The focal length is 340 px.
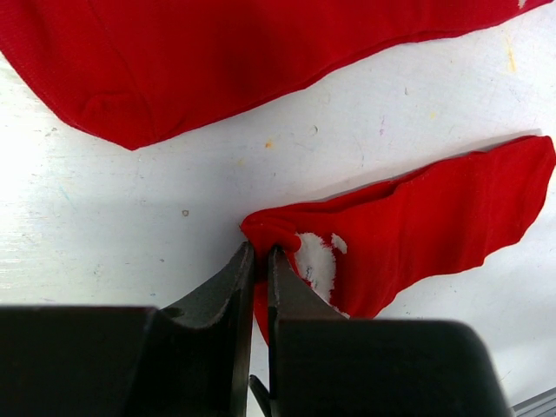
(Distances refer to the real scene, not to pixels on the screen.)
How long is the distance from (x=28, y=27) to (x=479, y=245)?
24.0 cm

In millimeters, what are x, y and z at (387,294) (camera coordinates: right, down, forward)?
(65, 49, 199)

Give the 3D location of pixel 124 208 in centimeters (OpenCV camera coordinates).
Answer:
(-5.7, -0.1, 12.6)

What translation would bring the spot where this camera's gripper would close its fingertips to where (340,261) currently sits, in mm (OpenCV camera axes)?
(39, 8, 24)

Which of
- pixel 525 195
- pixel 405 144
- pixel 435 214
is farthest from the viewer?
pixel 525 195

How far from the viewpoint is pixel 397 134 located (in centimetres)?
16.5

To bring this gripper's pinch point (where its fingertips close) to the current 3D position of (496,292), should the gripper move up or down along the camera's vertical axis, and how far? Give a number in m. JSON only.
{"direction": "down", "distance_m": 0.051}

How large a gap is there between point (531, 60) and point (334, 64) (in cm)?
13.4

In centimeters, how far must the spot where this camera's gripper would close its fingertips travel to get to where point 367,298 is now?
7.6

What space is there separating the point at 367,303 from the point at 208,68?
5.84 inches

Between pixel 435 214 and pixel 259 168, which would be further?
pixel 435 214

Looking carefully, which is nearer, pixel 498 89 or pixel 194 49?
pixel 194 49

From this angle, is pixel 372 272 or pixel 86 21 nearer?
pixel 86 21

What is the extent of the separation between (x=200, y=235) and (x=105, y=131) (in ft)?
0.188

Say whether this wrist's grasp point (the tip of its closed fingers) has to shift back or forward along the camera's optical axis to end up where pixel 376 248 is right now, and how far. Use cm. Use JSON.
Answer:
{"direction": "forward", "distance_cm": 3.0}

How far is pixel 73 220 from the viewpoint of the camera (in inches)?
4.73

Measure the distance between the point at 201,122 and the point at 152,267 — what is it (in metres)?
0.065

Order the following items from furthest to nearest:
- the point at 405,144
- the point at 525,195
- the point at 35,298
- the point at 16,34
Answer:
the point at 525,195 → the point at 405,144 → the point at 35,298 → the point at 16,34

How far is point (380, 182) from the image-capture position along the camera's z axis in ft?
0.570

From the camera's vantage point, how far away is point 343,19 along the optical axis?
118mm

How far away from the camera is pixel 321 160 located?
153mm

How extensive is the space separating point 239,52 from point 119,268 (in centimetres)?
9.4

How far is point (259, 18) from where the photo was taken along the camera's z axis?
0.344 feet

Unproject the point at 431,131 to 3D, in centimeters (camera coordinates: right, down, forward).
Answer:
(8.0, -4.1, 17.4)

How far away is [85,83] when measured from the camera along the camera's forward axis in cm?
9.6

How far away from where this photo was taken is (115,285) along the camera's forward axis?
5.42 inches

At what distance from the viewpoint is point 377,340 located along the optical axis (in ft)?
0.107
